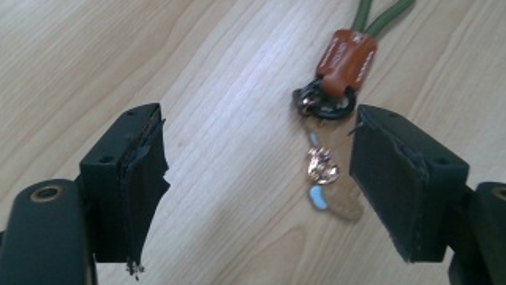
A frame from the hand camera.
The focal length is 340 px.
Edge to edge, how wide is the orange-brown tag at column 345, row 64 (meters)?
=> The orange-brown tag at column 345, row 64: about 0.025 m.
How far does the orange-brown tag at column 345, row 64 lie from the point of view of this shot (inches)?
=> Its depth is about 7.4 in.
